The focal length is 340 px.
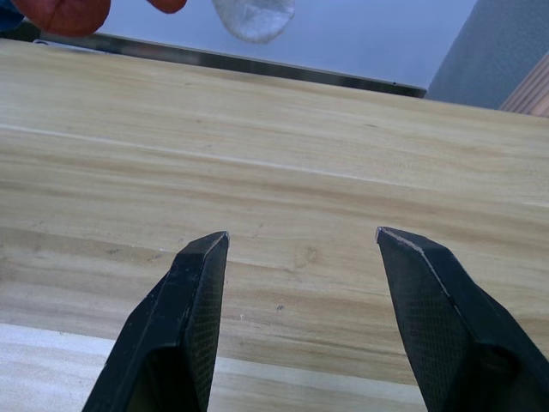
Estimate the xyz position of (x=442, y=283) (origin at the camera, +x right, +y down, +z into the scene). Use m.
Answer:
(0.034, 0.015, 0.067)

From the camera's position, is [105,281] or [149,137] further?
[149,137]

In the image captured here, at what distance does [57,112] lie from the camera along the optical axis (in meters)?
0.283

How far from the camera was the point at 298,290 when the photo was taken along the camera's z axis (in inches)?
8.11

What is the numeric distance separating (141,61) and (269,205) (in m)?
0.210

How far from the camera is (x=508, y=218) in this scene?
0.837 feet

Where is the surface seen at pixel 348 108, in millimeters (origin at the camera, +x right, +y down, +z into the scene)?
(74, -95, 322)

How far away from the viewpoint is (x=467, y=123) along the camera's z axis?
0.318m

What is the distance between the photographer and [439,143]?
303 millimetres

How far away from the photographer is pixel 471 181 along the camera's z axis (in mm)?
278

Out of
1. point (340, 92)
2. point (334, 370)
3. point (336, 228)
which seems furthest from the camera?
point (340, 92)

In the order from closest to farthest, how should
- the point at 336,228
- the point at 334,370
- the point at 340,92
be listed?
the point at 334,370 → the point at 336,228 → the point at 340,92

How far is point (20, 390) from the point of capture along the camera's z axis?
155 mm

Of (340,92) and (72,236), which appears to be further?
(340,92)

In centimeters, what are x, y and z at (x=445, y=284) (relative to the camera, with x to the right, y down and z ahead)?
(3.5, 1.6, 6.7)

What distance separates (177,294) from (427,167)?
272 mm

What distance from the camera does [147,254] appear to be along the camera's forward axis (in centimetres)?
21.7

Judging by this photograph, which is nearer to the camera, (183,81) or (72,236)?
(72,236)

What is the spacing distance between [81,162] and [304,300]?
0.651 feet

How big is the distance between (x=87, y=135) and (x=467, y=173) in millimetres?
321

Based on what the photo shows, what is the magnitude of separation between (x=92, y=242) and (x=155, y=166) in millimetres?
76

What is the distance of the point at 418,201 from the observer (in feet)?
0.872
